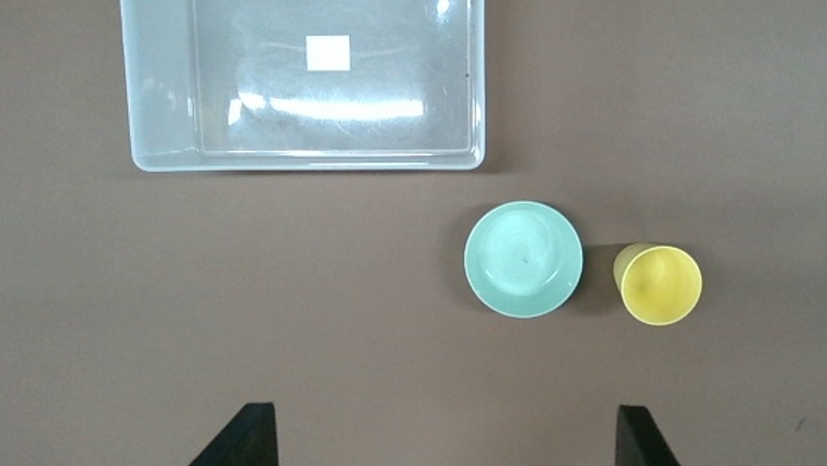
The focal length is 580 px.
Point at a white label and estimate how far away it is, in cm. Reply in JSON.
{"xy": [326, 51], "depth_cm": 60.1}
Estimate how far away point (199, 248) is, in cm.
62.8
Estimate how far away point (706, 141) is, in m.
0.609
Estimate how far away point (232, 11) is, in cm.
59.7
